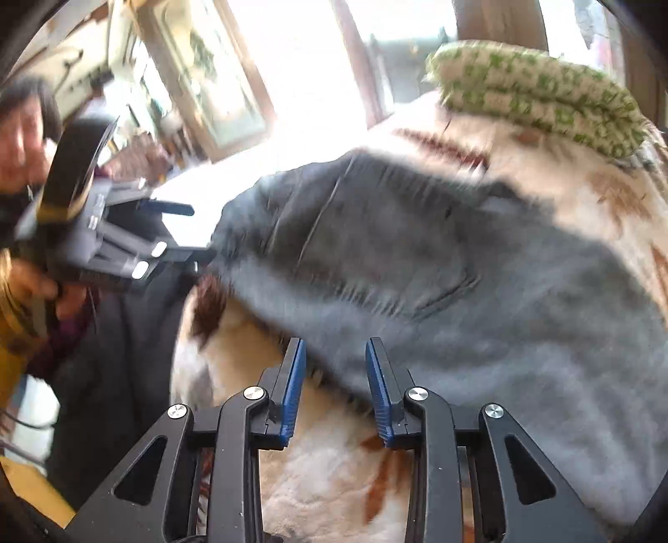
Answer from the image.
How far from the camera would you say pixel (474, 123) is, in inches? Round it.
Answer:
approx. 13 in
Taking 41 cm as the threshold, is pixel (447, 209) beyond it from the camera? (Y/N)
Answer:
N
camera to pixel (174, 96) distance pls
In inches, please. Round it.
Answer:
approx. 57 in
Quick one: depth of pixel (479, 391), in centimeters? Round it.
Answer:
approx. 13 cm
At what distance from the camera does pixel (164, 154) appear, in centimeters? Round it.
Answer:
approx. 242 cm
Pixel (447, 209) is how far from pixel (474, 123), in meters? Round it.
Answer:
approx. 0.31 m
